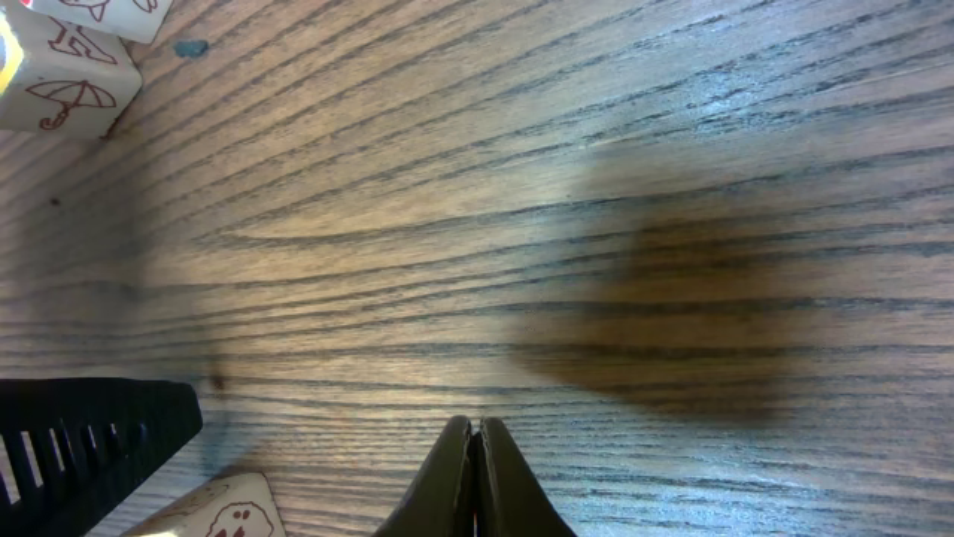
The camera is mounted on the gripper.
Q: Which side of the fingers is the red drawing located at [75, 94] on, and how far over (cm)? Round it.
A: Left: 12 cm.
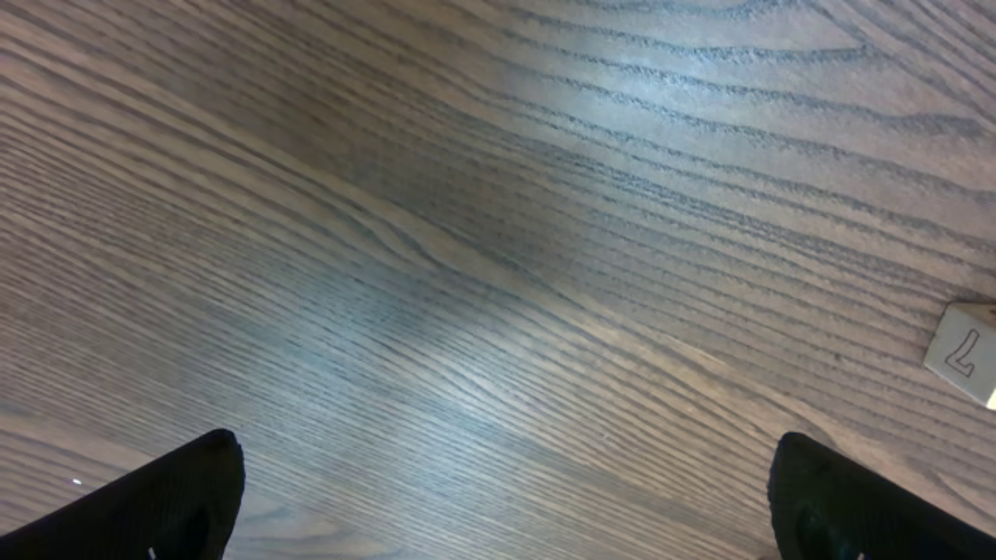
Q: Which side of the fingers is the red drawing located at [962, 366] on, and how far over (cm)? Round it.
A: Right: 18 cm.
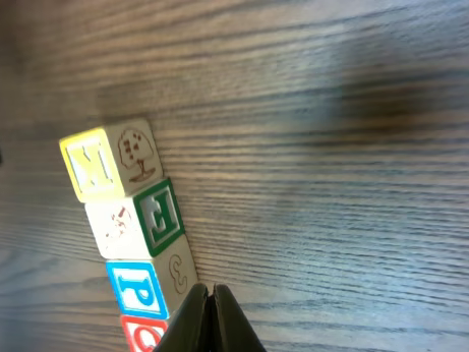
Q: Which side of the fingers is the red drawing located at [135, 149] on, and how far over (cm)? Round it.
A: Left: 3 cm.
